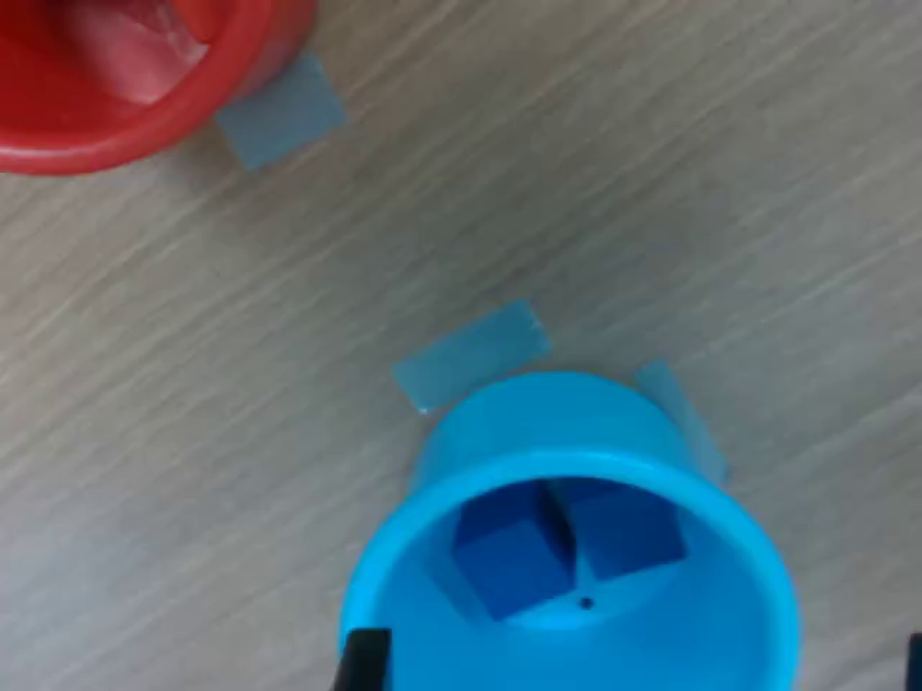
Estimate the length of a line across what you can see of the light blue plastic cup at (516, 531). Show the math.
Real size: about 7.9 cm
Opposite edges: (379, 531), (762, 531)
Size in pixels = 762 - 379 = 383 px
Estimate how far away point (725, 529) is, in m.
0.181
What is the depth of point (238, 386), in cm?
25.7
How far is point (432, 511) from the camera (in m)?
0.181
